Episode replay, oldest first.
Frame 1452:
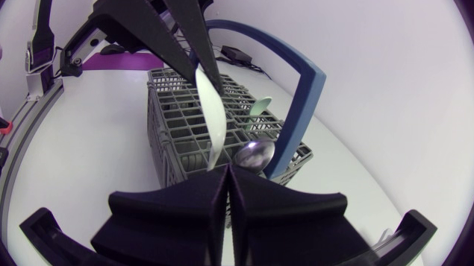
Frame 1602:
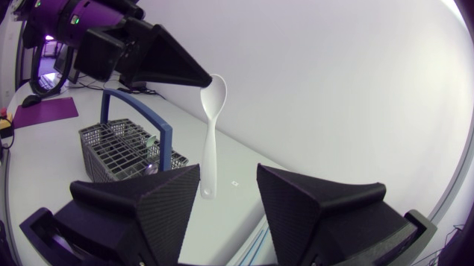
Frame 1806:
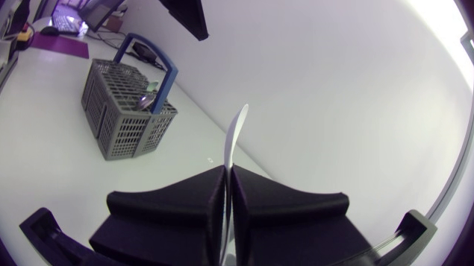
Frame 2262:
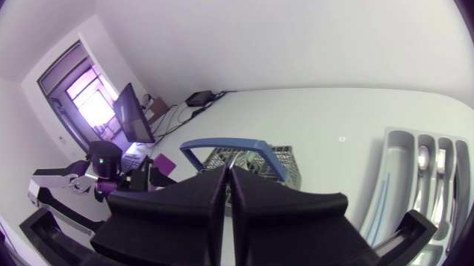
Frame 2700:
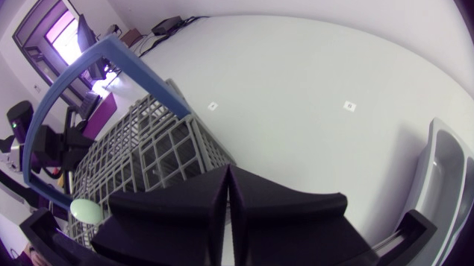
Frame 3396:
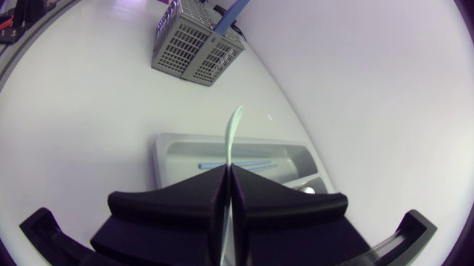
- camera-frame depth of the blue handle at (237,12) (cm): 22.3
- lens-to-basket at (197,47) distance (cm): 26.3
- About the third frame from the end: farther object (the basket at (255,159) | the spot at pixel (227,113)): spot at pixel (227,113)
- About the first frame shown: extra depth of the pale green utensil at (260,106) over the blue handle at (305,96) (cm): 9.7
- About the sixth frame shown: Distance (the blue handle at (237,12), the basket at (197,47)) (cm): 9.2
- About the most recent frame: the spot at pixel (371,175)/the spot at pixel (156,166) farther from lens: spot at pixel (371,175)
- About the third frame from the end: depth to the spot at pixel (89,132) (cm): 314.2
